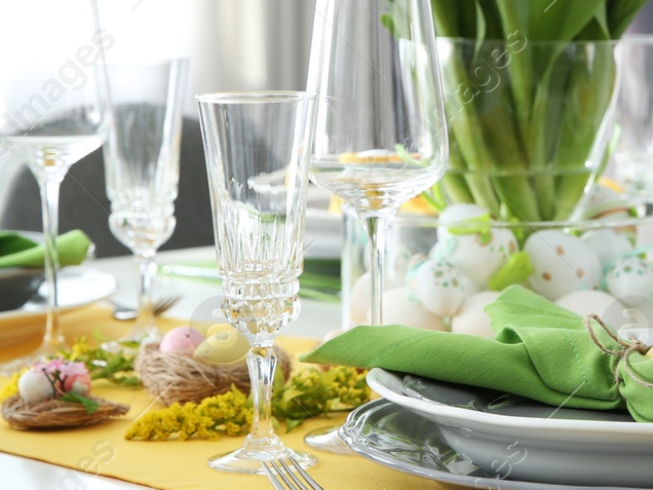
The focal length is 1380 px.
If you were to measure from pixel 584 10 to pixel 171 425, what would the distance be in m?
0.53

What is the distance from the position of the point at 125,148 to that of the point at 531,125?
1.22 feet

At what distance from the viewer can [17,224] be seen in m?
2.30

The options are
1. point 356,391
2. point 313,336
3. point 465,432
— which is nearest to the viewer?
point 465,432

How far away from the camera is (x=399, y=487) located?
2.99 ft

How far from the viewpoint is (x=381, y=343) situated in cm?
91

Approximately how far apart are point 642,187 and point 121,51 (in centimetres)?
218

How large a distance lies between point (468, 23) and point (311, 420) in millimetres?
418

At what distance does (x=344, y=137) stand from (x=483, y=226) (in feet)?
0.59

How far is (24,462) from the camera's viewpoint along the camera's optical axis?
1.02 m

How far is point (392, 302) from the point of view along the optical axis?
115 centimetres

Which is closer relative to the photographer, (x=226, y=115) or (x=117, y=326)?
(x=226, y=115)

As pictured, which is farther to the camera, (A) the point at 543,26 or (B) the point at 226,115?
(A) the point at 543,26

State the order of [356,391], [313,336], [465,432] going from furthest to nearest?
[313,336]
[356,391]
[465,432]

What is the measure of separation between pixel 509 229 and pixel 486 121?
0.52ft

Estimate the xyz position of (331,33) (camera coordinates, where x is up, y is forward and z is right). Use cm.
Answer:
(15, 98, 0)

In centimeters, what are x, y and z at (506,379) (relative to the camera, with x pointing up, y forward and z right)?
(-9, 88, 11)

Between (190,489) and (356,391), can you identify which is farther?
(356,391)

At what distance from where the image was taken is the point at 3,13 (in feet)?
10.4

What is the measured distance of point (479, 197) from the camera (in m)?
1.30

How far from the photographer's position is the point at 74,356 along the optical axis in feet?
4.09

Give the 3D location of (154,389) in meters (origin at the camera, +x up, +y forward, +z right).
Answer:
(-0.11, 1.12, -0.14)

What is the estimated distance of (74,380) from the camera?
1096 mm
